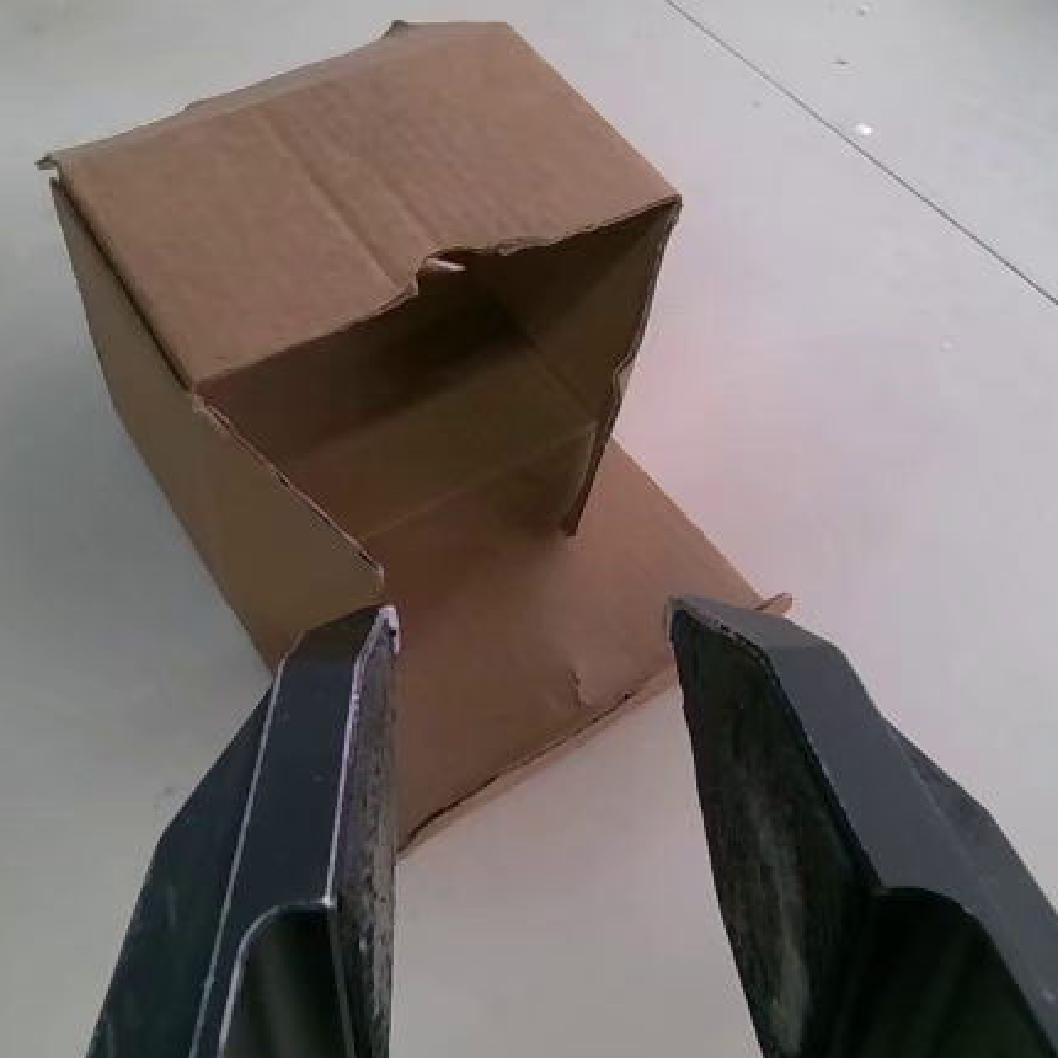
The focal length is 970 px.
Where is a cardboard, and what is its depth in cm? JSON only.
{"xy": [365, 271], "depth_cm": 16.7}
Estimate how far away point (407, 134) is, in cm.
18.8
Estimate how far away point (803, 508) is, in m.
0.227
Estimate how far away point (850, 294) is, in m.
0.272
